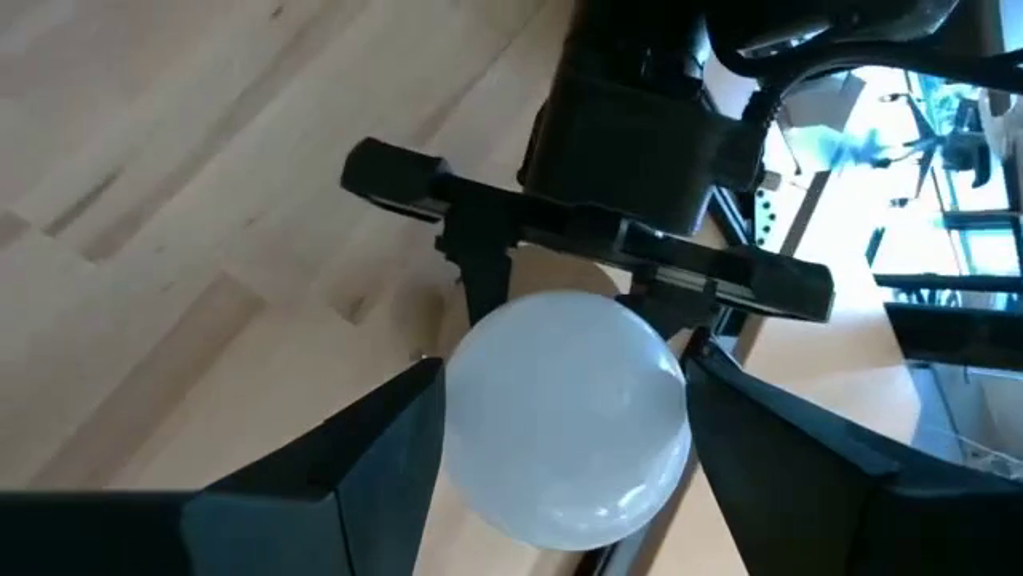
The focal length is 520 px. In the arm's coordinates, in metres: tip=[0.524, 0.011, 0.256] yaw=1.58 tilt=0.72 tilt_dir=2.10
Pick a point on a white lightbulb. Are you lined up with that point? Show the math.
White lightbulb: pixel (568, 418)
Spot straight below the gripper: (570, 377)
Offset right in the picture ≈ -0.004 m
Offset up in the picture ≈ -0.007 m
Picture right, in the arm's axes = (cos(yaw), sin(yaw)) = (cos(1.58), sin(1.58)) = (-0.009, 1.000)
Picture up, in the arm's axes = (-sin(yaw), cos(yaw)) = (-1.000, -0.009)
Move = offset right · picture right + offset up · picture up = -0.004 · (-0.009, 1.000) + (-0.007) · (-1.000, -0.009) = (0.007, -0.004) m
Goal = tip + move = (0.524, 0.011) + (0.007, -0.004) = (0.531, 0.007) m
Length of the move = √(0.007² + (-0.004)²) = 0.008 m
Lined up (within 0.02 m)? 0.008 < 0.02, so yes
